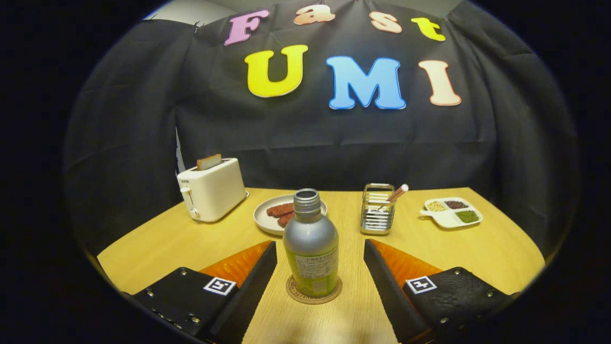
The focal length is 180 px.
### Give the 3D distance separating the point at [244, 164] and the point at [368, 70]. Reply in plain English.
Close to 75.3 cm.

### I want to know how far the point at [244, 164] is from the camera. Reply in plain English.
It's 84.6 cm away.

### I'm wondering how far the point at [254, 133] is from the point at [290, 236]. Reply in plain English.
Close to 72.3 cm.

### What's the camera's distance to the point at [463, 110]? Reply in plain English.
47.9 cm or so.

